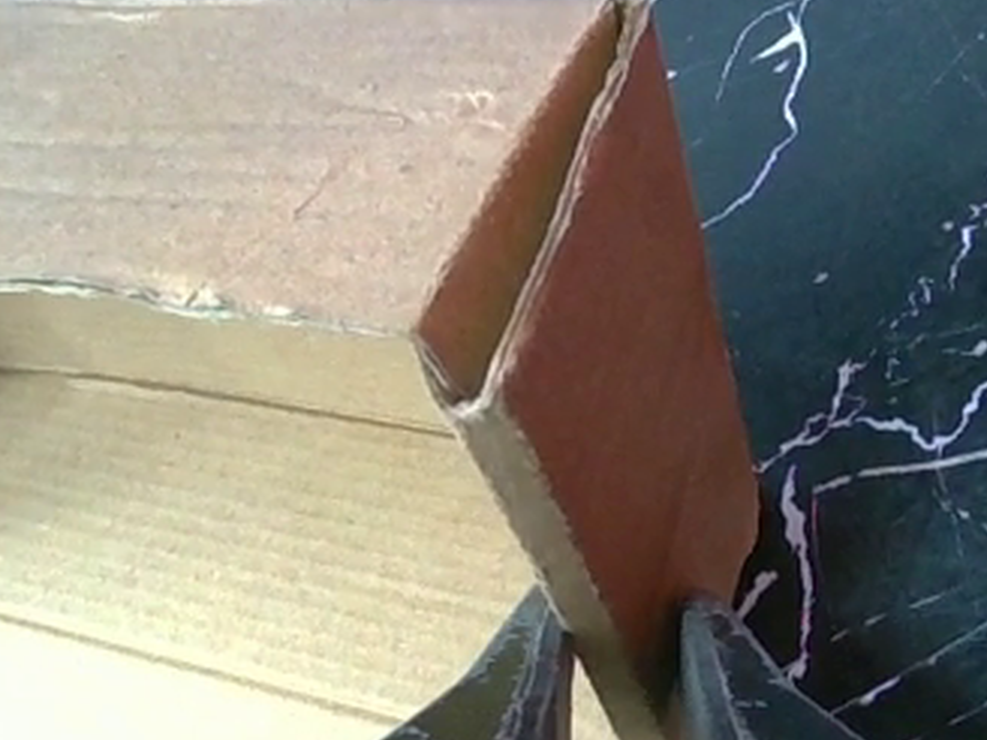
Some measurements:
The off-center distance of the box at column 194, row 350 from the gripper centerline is 75 mm to the left.
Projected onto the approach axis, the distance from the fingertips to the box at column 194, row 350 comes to 64 mm.
